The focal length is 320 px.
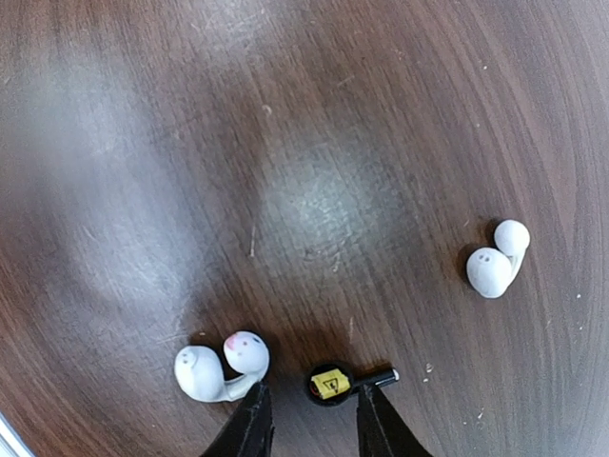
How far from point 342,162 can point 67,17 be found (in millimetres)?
105

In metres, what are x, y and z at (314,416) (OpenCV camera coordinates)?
(0.002, 0.068, 0.102)

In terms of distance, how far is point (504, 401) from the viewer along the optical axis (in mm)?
119

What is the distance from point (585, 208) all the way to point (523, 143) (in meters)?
0.054

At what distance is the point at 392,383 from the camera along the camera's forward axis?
103 mm

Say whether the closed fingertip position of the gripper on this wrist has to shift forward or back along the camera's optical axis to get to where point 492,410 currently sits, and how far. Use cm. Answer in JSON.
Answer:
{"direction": "forward", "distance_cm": 2.6}

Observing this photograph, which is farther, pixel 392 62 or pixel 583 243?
pixel 583 243

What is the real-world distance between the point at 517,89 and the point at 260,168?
0.099 meters

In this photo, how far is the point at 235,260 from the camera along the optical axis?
0.090 metres

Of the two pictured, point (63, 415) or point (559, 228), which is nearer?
point (63, 415)

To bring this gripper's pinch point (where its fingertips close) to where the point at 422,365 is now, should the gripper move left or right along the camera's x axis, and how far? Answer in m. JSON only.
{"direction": "right", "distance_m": 0.040}

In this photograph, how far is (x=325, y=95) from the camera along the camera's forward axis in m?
0.088

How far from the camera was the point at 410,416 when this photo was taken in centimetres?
11.0

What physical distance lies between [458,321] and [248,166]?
3.52 inches

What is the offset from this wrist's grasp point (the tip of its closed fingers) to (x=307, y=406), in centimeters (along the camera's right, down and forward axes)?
(-0.2, 0.8, 0.9)

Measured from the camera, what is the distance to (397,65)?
0.089m

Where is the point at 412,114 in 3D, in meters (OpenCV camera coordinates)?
(0.032, -0.034, 0.092)

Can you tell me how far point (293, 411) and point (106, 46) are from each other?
0.444 feet

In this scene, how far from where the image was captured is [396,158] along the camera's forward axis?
9.3 cm

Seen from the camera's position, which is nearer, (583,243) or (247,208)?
(247,208)

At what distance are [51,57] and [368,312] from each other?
0.134 metres

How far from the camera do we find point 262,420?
81mm

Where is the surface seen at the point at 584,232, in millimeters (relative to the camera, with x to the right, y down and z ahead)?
(129, 3, 113)

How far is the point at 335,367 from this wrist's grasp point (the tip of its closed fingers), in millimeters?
13

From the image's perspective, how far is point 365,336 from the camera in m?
0.100
